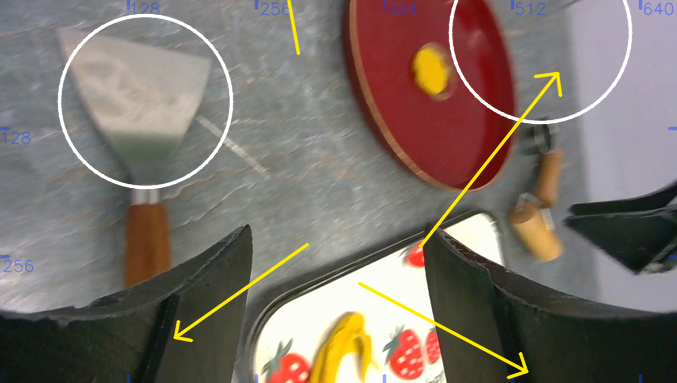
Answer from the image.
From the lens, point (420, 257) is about three hundred seventy-five millimetres away.
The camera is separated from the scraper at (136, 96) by two hundred twenty-nine millimetres.
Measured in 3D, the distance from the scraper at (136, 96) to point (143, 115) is thirteen millimetres.
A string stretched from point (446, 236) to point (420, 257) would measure two hundred fifty-three millimetres.
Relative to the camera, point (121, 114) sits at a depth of two hundred twenty-three millimetres.
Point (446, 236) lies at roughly one hundred thirty-one millimetres from the camera.
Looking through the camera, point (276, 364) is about two hundred sixty-five millimetres away.
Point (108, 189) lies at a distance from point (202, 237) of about sixty-five millimetres.
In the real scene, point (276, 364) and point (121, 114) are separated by two hundred nine millimetres, point to point.
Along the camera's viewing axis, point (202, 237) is two hundred forty-six millimetres out.
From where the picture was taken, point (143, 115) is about two hundred thirty millimetres away.
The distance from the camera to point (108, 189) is two hundred fifteen millimetres.
